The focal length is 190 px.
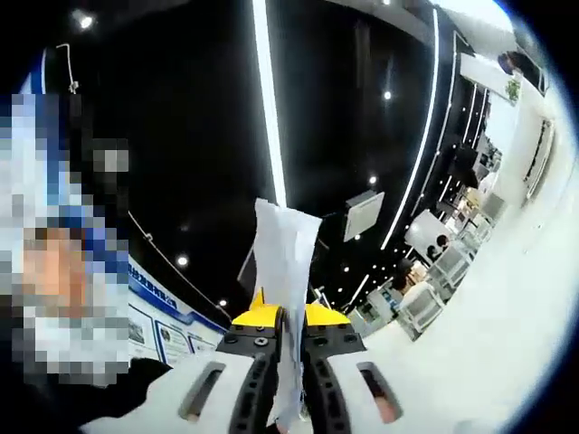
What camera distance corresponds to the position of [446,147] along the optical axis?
396.2cm

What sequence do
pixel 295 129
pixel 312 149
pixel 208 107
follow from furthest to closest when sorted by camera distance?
pixel 312 149 → pixel 295 129 → pixel 208 107

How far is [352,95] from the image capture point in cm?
212.3

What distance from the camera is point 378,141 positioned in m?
2.83

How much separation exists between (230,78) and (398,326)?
3061 mm

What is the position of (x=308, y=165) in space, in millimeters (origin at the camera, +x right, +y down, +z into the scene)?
(250, -769, 2604)

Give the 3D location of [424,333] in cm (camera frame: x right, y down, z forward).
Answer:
(45.9, 38.9, 44.1)

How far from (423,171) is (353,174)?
2739mm

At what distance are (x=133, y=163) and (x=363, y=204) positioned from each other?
3432 mm

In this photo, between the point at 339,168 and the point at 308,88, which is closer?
the point at 308,88

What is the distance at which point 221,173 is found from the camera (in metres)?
2.09

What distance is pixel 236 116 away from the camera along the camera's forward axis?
1736 millimetres

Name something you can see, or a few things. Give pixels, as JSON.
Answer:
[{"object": "papers", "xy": [284, 271]}]

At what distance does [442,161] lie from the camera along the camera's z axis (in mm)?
4309

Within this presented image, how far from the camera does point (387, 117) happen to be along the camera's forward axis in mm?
2575

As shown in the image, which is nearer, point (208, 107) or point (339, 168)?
point (208, 107)

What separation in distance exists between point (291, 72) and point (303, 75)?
15.2 cm

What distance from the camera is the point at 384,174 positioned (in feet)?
11.25
